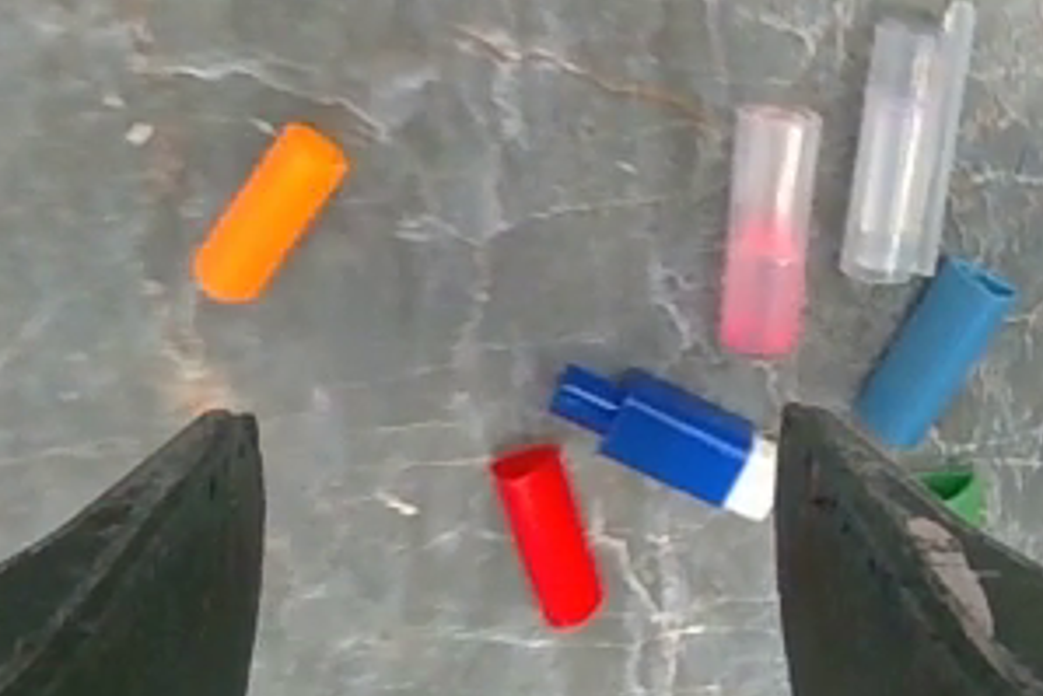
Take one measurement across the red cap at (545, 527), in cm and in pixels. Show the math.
Actual size ≈ 3.2 cm
Endpoints: (520, 447), (576, 621)
Size in pixels = sqrt((576 - 520)^2 + (621 - 447)^2) = 183 px
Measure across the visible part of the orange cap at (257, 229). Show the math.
Actual size ≈ 3.3 cm
Endpoints: (209, 296), (324, 137)
Size in pixels = sqrt((324 - 209)^2 + (296 - 137)^2) = 196 px
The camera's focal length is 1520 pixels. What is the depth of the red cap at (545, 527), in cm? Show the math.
Distance = focal length * actual size / size in pixels = 1520 * 3.2 / 183 = 26.6 cm
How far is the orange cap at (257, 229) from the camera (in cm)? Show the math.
Distance = focal length * actual size / size in pixels = 1520 * 3.3 / 196 = 25.6 cm
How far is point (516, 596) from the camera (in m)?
0.272
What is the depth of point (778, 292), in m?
0.228
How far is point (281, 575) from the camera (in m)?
0.277
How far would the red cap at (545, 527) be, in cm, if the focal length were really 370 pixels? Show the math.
Distance = focal length * actual size / size in pixels = 370 * 3.2 / 183 = 6.5 cm
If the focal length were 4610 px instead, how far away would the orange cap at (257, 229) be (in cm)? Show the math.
Distance = focal length * actual size / size in pixels = 4610 * 3.3 / 196 = 77.6 cm
